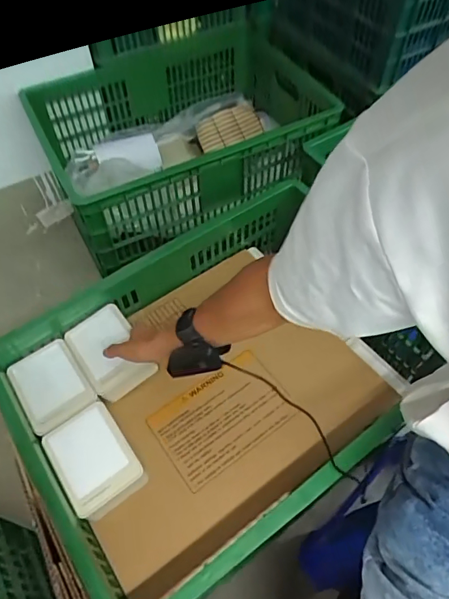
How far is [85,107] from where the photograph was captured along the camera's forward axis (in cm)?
117.3

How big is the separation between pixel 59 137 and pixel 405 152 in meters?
1.119

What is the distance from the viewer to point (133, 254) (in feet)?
3.409

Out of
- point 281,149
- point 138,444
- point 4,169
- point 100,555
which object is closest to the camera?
point 100,555

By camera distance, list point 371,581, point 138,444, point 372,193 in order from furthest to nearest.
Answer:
point 138,444, point 371,581, point 372,193

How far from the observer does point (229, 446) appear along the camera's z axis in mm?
692

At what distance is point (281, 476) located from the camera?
66.4 cm

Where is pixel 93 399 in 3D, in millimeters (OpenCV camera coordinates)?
(-203, 155, 699)

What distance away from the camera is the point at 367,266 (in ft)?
1.004

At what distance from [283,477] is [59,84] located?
3.154ft

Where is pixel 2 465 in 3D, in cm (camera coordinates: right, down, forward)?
(-49.0, 36.6, 99.4)

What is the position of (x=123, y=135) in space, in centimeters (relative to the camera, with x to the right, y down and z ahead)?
(-27.1, -43.9, 120.7)

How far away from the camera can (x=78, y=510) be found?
23.97 inches

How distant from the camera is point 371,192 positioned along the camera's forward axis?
0.888ft

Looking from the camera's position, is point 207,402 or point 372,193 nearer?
point 372,193

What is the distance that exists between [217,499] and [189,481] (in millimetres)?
49

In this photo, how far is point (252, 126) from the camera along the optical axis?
1484 millimetres

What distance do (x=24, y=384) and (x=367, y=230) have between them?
61.6 centimetres

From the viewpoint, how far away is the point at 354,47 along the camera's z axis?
103.7 centimetres

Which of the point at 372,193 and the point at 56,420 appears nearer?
the point at 372,193

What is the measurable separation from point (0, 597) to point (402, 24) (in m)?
1.226

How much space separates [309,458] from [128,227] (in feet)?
1.965
